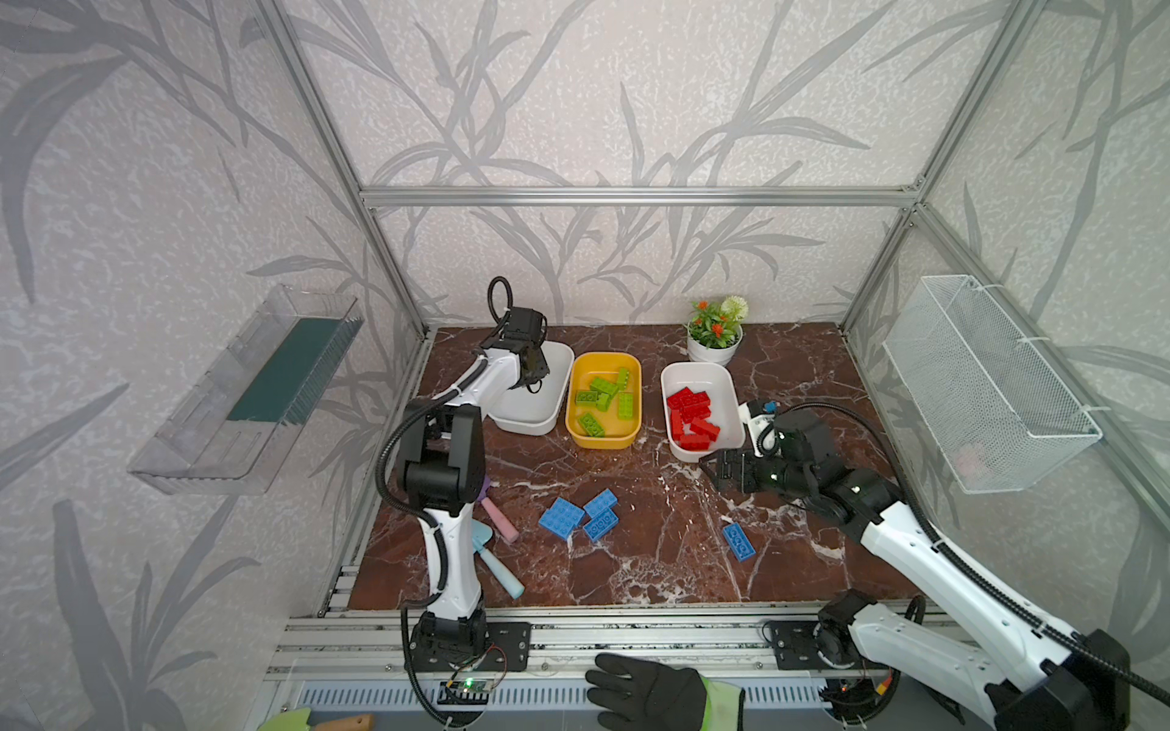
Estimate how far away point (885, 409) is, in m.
1.12
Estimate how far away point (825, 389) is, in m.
1.10
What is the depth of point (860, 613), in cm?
64.5
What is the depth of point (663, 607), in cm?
81.6
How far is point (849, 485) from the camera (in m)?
0.56
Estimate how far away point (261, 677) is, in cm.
72.7
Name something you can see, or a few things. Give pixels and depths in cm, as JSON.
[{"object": "green lego brick", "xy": [626, 410], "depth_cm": 103.3}, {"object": "blue lego brick", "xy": [740, 545], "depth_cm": 84.3}, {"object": "green lego brick", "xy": [593, 427], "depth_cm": 100.2}, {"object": "green lego brick", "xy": [609, 387], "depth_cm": 108.2}, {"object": "potted artificial flower plant", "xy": [714, 332], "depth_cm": 101.5}, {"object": "yellow rectangular bin", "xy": [620, 433], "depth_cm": 102.0}]
